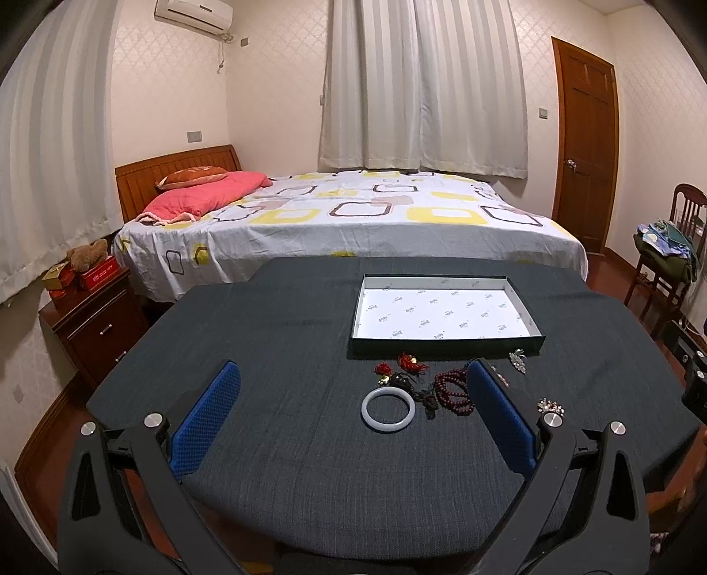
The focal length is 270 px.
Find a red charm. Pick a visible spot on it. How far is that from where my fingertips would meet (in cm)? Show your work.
Where the fingertips would meet: at (353, 357), depth ≈ 13.1 cm
Red charm: at (406, 360), depth ≈ 38.7 cm
Forward = object depth − fingertip depth = 38.7 − 13.1 = 25.6 cm
Right of the fingertips ≈ 7.8 cm
Down from the fingertips ≈ 7.5 cm
Distance = √(forward² + right² + down²) = √(25.6² + 7.8² + 7.5²) = 27.8 cm
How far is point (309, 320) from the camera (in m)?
0.502
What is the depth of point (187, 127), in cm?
151.1
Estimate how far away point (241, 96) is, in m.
1.823
